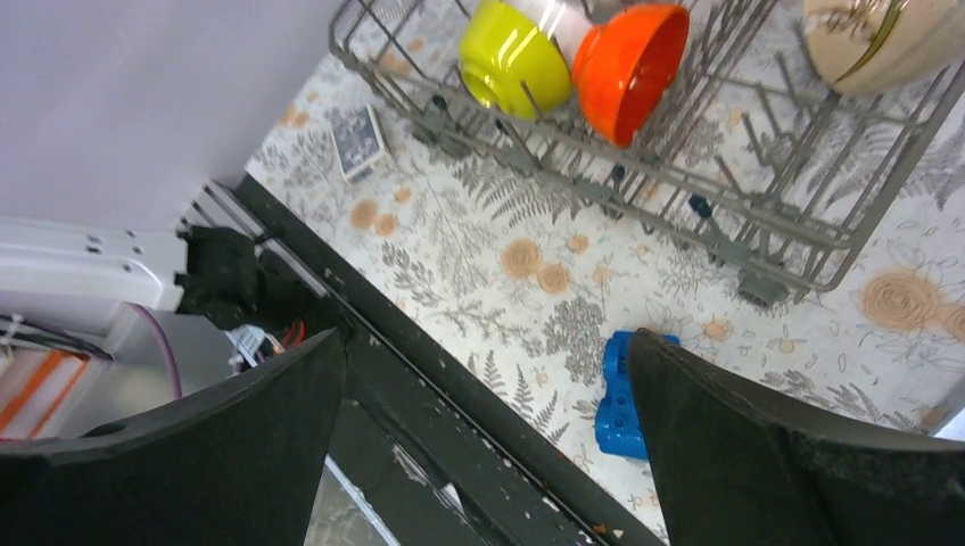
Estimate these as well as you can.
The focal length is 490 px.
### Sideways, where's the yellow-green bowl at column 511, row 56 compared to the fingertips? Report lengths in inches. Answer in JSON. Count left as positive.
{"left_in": -0.8}

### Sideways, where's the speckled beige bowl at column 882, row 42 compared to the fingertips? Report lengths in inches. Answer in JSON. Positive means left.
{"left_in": -9.2}

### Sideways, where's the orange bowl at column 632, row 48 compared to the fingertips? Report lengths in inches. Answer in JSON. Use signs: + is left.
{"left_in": -4.0}

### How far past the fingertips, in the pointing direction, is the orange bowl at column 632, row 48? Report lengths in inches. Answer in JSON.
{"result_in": 10.3}

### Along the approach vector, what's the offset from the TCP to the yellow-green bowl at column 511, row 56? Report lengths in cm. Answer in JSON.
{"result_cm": 30.7}

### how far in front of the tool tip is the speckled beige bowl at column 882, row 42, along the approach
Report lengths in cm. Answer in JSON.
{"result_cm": 21.1}

